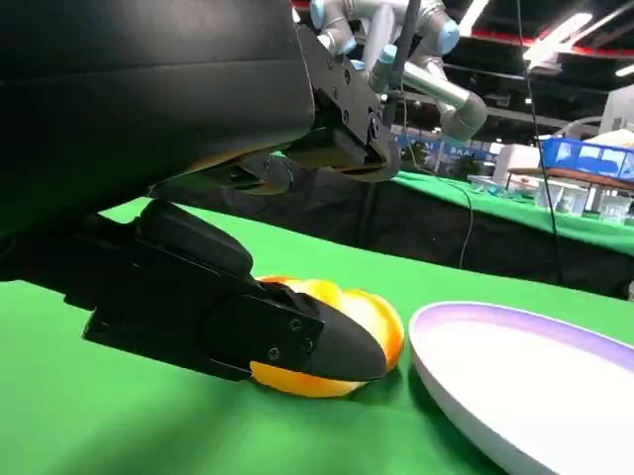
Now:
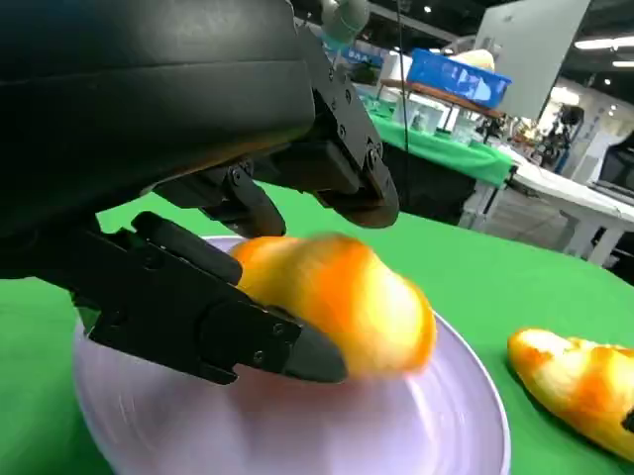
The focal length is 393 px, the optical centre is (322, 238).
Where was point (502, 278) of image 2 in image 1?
out of view
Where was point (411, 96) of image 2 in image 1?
[549, 181]
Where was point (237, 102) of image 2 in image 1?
on the gripper
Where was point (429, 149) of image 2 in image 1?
[579, 230]
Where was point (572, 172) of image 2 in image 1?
out of view
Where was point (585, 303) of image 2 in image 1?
out of view
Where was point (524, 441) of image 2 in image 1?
out of view
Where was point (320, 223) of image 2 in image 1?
[508, 299]
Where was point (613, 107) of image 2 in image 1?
out of view
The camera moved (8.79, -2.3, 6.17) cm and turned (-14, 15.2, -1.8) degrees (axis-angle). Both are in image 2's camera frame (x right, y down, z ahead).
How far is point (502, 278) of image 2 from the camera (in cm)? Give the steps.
Match in image 1: out of view, so can't triangulate
Depth by eye ≈ 41.6 cm
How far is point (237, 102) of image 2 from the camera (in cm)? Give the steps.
Match in image 1: it moves with the camera, so can't triangulate
Depth by eye ≈ 6.9 cm
